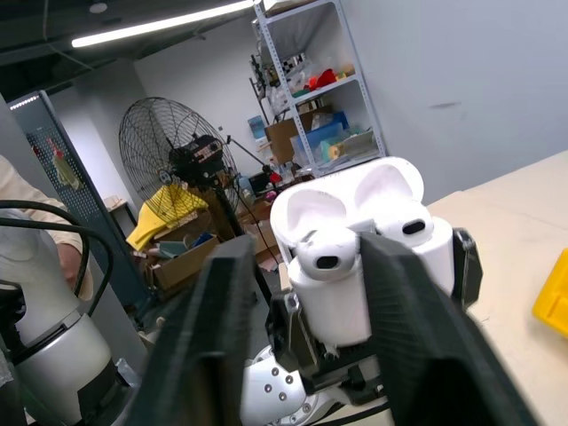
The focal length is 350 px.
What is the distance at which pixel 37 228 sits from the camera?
0.822 ft

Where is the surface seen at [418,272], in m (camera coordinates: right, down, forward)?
(0.028, 0.012, 0.073)

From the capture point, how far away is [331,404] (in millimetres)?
283

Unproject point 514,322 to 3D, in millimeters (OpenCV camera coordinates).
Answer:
(237, 112, 358)

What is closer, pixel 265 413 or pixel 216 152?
pixel 265 413

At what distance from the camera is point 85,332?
0.889ft

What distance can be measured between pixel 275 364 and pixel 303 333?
0.386ft

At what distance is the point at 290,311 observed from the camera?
5.34 inches

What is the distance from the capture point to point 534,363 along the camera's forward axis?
30.9 cm

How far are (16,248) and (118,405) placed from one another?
144 mm

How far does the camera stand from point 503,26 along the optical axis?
0.974 metres

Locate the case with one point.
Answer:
(331,312)

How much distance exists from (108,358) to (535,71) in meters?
1.143

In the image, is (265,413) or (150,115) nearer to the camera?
(265,413)

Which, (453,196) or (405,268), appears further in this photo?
(453,196)

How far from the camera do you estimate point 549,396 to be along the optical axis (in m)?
0.278

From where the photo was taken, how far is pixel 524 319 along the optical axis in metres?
0.356

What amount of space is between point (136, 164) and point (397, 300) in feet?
4.758
